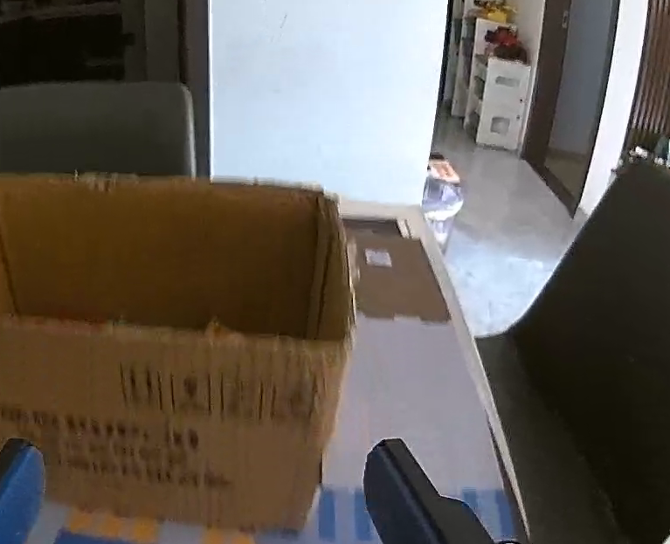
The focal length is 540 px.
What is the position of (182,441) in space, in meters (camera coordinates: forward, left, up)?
(0.233, 0.069, -0.079)

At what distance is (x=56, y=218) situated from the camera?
32.1cm

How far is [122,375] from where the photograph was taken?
0.21 meters

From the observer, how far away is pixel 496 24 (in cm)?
338.2

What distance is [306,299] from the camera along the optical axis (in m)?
0.37

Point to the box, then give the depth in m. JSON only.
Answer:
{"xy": [127, 360], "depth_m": 0.204}

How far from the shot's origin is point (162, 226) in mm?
330

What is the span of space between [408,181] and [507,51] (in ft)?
7.83

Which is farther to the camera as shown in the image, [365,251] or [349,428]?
[365,251]

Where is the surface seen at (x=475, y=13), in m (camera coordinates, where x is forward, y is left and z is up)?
(3.517, -1.109, 1.843)

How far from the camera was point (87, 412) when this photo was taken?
22.1 cm

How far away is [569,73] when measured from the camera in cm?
312.3

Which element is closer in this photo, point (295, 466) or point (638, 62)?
point (295, 466)

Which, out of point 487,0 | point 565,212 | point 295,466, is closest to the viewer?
point 295,466

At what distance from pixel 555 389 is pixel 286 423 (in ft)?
2.05

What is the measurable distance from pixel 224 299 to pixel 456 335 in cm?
22.1

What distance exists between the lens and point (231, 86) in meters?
1.33

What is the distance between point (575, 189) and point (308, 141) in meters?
2.16
